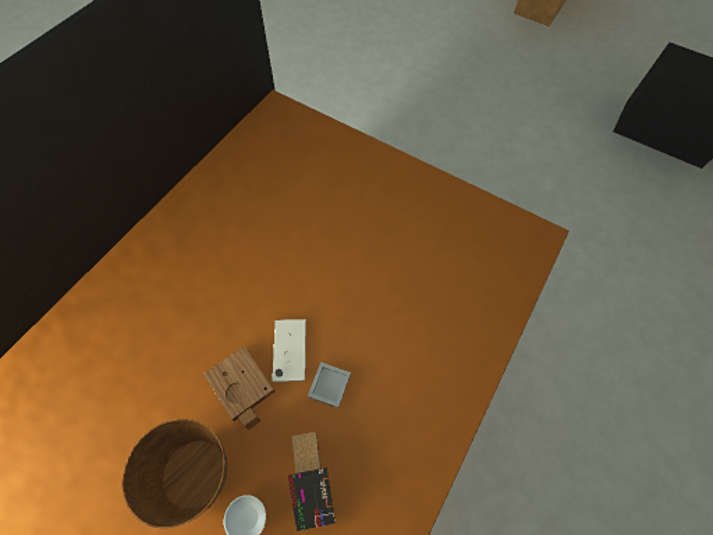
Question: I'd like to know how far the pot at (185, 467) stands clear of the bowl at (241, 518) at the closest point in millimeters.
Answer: 30 millimetres

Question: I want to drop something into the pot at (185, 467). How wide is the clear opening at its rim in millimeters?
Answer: 195 millimetres

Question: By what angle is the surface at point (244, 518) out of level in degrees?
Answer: 2 deg

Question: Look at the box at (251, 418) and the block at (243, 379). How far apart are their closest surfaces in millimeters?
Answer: 13 millimetres

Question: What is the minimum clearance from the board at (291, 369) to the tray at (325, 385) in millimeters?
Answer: 22 millimetres

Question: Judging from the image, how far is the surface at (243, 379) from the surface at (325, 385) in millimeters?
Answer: 202 millimetres

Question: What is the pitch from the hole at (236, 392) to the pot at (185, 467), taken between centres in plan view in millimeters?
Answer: 193 millimetres

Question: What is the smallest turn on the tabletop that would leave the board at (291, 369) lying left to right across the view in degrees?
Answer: 88 deg

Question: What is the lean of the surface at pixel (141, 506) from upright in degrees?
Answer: 9 deg

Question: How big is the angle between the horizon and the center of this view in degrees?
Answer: 63 deg

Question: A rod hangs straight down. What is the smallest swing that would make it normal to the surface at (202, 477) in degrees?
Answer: 0 deg

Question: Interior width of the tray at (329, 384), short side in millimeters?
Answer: 62 millimetres

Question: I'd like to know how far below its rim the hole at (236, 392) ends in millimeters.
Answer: 9 millimetres

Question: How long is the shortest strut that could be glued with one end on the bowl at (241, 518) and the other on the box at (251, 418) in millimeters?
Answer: 139 millimetres

